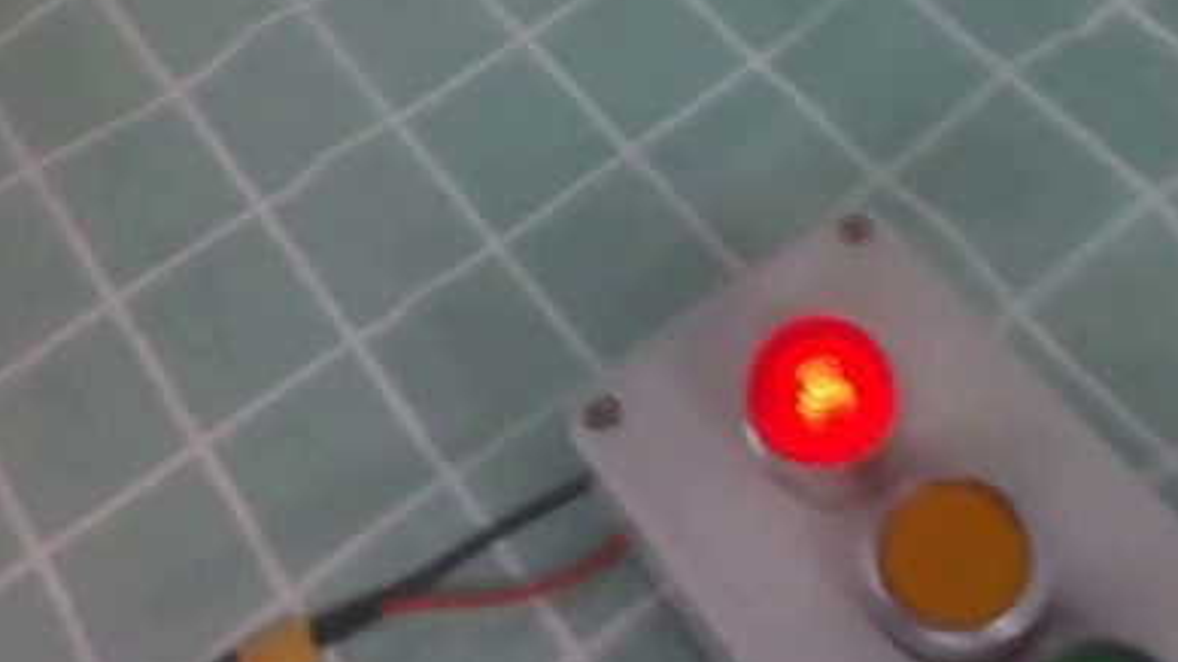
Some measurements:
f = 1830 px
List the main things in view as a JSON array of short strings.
["pale box", "red light", "orange button", "green button", "screws", "black wire", "red wire", "yellow connector", "green surface with white grid lines"]

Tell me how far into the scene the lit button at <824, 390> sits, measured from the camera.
Around 0.32 m

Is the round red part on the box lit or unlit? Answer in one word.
Lit

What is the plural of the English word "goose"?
Geese

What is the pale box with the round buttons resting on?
It is resting on a green surface with a grid of white lines.

